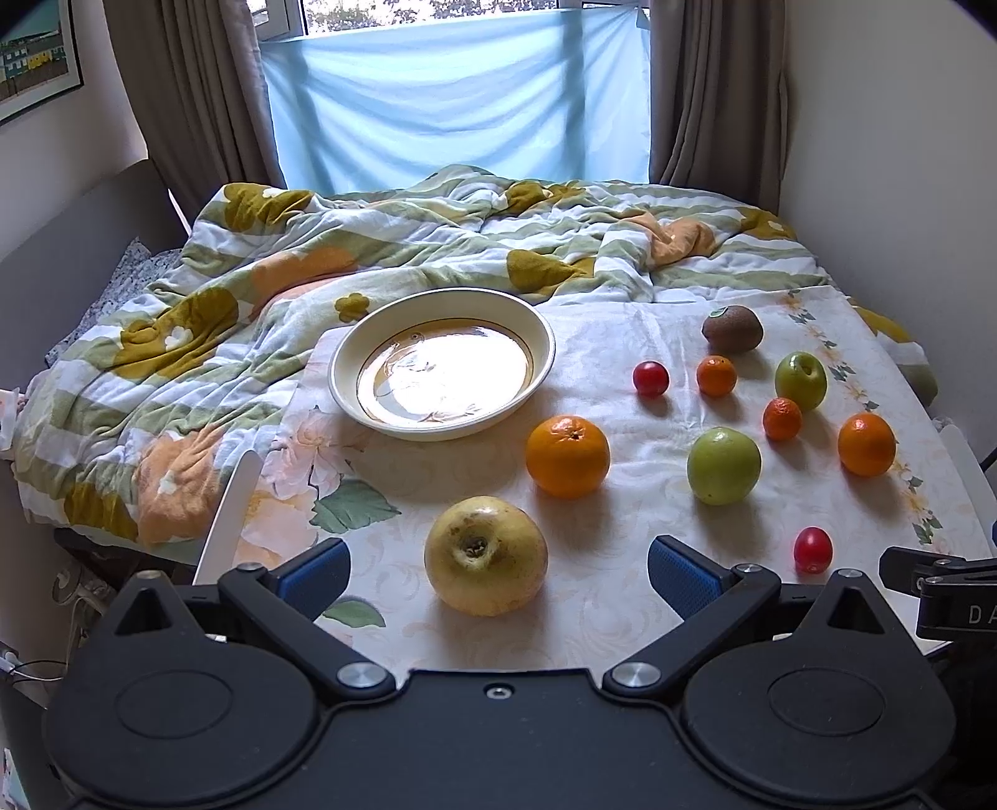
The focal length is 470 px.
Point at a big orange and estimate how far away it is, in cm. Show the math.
Location: (566, 448)
Endpoints: (525, 457), (609, 457)
Size in the image = 609 - 525 = 84 px
Physical size ≈ 5.6 cm
Depth = focal length * physical size / size in the image = 470 * 5.6 / 84 = 31.3 cm
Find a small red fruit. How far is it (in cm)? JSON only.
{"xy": [811, 549], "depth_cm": 25.3}
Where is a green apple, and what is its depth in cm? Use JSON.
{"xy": [725, 460], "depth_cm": 28.3}
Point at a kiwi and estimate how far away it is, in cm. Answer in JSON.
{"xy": [732, 330], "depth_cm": 39.6}
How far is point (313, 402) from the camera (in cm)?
40.7
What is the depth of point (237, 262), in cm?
94.3
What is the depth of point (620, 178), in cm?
145.4
